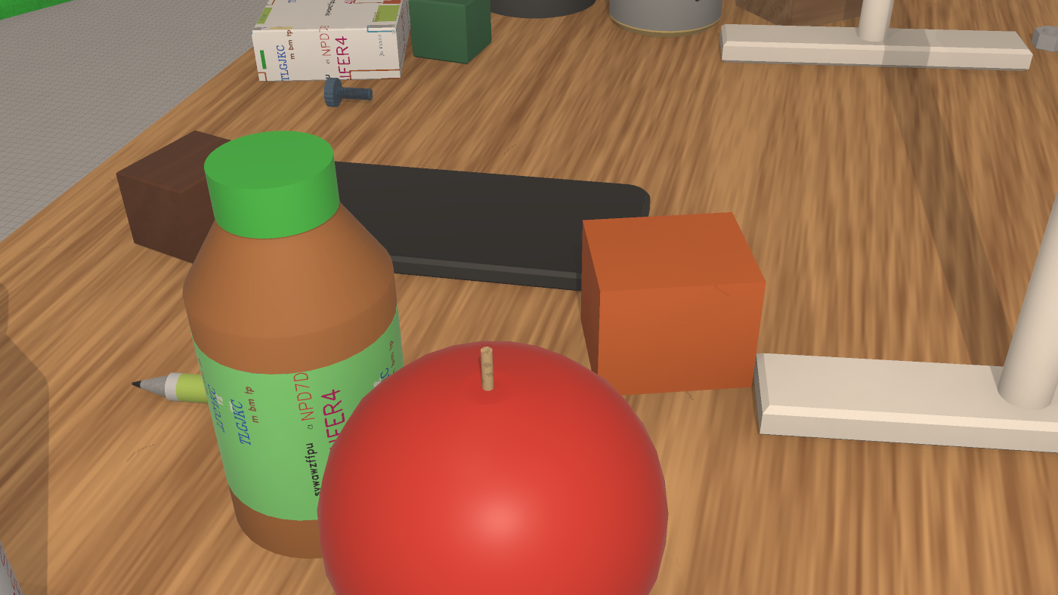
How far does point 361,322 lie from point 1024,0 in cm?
55.7

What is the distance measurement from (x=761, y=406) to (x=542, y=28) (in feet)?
1.177

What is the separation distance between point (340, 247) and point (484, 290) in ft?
0.479

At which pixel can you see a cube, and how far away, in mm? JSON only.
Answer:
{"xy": [450, 29], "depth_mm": 569}

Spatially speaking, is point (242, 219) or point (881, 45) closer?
point (242, 219)

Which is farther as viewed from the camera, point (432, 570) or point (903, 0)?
point (903, 0)

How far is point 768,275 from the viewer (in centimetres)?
40.2

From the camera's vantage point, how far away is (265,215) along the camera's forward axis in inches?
9.50

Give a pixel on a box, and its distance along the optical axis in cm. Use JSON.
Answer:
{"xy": [331, 39], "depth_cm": 54.9}

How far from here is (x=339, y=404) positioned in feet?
0.863

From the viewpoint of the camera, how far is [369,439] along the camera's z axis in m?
0.228

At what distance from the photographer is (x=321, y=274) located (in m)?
0.250

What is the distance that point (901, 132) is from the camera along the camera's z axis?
0.502 meters

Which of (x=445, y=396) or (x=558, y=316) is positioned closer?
(x=445, y=396)

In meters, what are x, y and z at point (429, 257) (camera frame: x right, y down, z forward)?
(-0.038, -0.015, 0.400)

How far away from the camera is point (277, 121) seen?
0.521 meters

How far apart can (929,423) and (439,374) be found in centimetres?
16.3

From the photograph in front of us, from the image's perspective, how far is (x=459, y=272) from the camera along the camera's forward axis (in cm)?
39.9

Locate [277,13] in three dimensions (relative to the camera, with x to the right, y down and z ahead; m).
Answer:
(-0.135, -0.152, 0.566)
